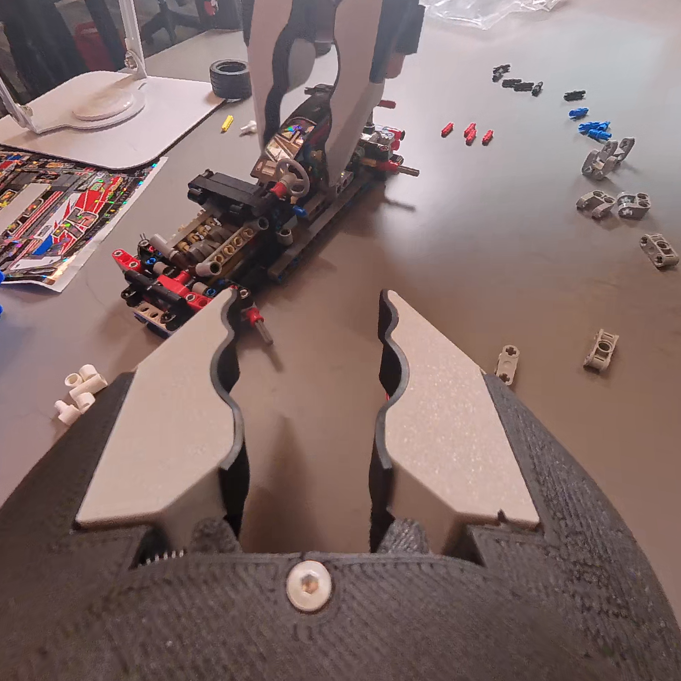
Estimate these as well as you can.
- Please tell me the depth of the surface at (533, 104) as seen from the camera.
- About 338 mm
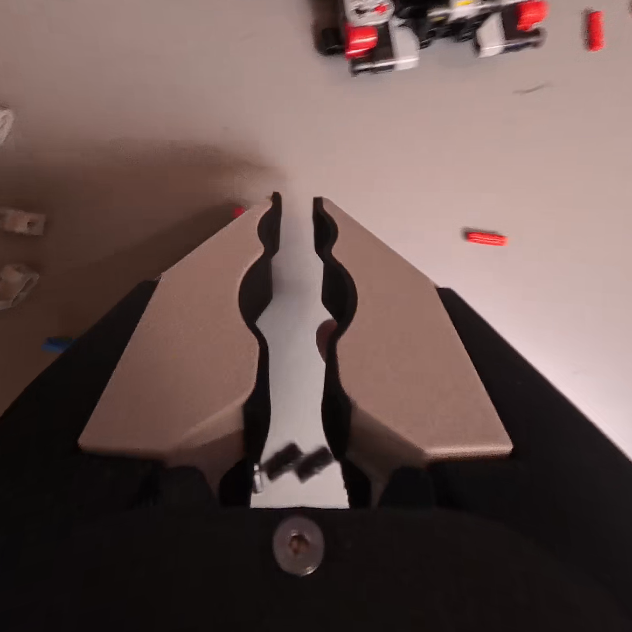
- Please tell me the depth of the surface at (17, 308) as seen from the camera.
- About 165 mm
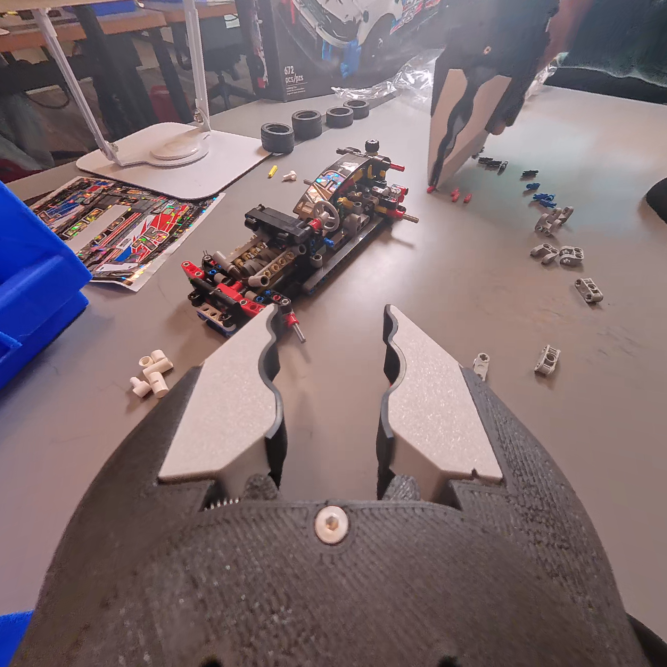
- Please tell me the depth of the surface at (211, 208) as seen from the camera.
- About 306 mm
